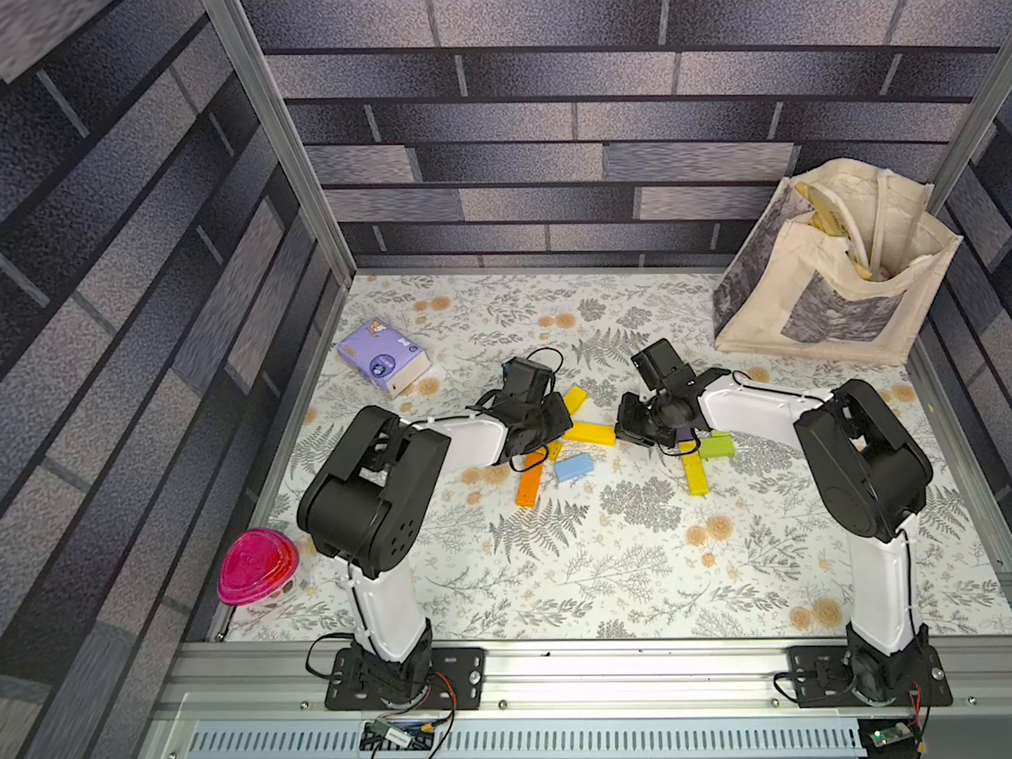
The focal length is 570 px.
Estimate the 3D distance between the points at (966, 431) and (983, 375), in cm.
12.2
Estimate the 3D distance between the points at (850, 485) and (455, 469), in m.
0.62
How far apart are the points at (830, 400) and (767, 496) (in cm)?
39.5
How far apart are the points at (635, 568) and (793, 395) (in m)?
0.40
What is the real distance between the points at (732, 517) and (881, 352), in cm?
45.1
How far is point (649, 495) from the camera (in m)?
0.92
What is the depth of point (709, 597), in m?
0.82
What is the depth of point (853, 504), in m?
0.54
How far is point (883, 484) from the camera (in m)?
0.56
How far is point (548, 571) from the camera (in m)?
0.85
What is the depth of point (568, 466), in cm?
95.6
